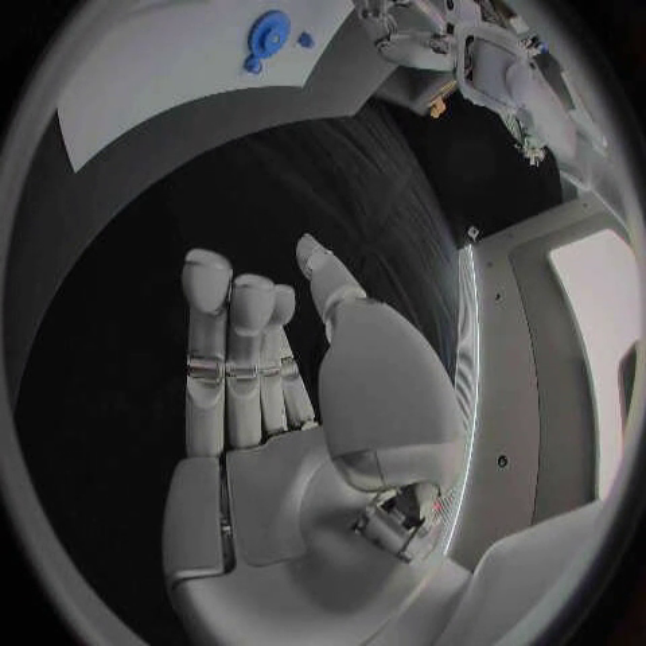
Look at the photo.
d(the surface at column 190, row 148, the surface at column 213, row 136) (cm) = 4.4
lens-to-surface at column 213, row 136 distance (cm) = 21.2
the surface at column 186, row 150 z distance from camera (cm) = 18.8
